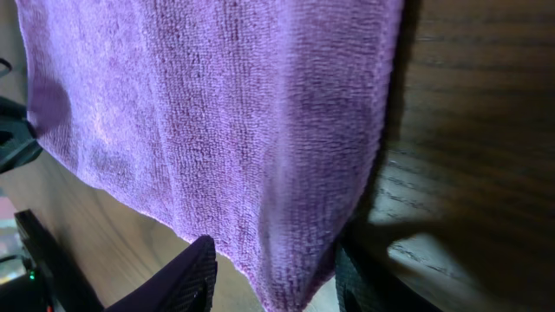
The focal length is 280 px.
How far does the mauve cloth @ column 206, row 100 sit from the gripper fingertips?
About 6.9 cm straight-line.
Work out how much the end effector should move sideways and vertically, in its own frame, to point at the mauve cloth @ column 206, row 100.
You'd move 2.9 cm to the left and 4.2 cm up.
